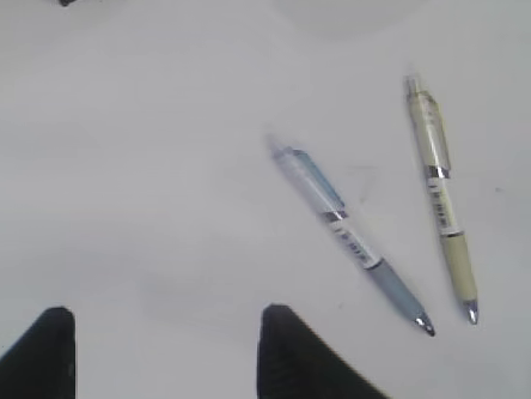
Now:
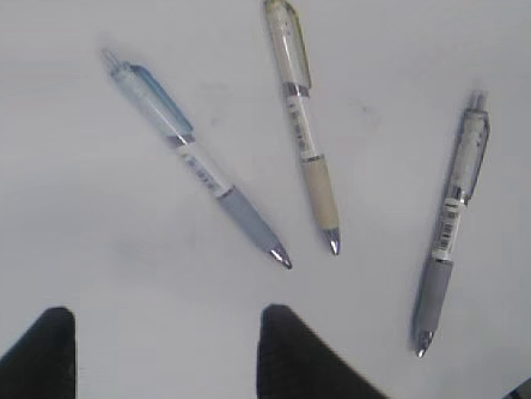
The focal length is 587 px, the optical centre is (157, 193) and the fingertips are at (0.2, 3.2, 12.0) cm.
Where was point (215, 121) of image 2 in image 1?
[364, 199]
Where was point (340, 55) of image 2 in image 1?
[476, 141]
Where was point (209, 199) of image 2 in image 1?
[360, 270]
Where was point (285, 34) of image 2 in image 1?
[428, 123]
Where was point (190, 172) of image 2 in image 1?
[342, 244]
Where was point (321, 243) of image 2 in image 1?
[461, 313]
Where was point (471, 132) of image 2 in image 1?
out of view
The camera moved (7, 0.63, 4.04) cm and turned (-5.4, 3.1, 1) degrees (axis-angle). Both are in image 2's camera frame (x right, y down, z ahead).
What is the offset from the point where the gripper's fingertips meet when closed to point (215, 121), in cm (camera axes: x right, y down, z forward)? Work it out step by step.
In image 1: (364, 199)
Lens distortion: small
Corrected for the turn = (364, 199) rotated by (5.4, -3.1, -1) degrees = (329, 141)
Shift in x = 329 − 215 = 114 px
Pixels from centre = 329 − 157 = 172 px
Depth = (focal length × move right − pixels from centre × move ahead) ÷ shift = (587 × 7 − 172 × 4.04) ÷ 114 = (4109 − 694.88) ÷ 114 = 3414.12 ÷ 114 = 29.9 cm
Right of the camera = (x − centre x) × depth ÷ focal length = (215 − 157) × 29.9 ÷ 587 = 3.0 cm
Down from the camera = (y − centre y) × depth ÷ focal length = (121 − 193) × 29.9 ÷ 587 = -3.7 cm
From the fingertips = (right, down, depth) − fingertips = (3.0, -3.7, 29.9) − (0.2, 3.2, 12.0) = (2.8, -6.9, 17.9) cm
Between the fingers? no
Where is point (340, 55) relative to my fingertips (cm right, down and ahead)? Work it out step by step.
In image 1: (476, 141)
Lens distortion: small
Corrected for the turn = (476, 141) rotated by (5.4, -3.1, -1) degrees = (438, 82)
Shift in x = 438 − 340 = 98 px
Pixels from centre = 438 − 157 = 281 px
Depth = (focal length × move right − pixels from centre × move ahead) ÷ shift = (587 × 7 − 281 × 4.04) ÷ 98 = (4109 − 1135.24) ÷ 98 = 2973.76 ÷ 98 = 30.3 cm
Right of the camera = (x − centre x) × depth ÷ focal length = (340 − 157) × 30.3 ÷ 587 = 9.4 cm
Down from the camera = (y − centre y) × depth ÷ focal length = (55 − 193) × 30.3 ÷ 587 = -7.1 cm
From the fingertips = (right, down, depth) − fingertips = (9.4, -7.1, 30.3) − (0.2, 3.2, 12.0) = (9.2, -10.3, 18.3) cm
Between the fingers? no
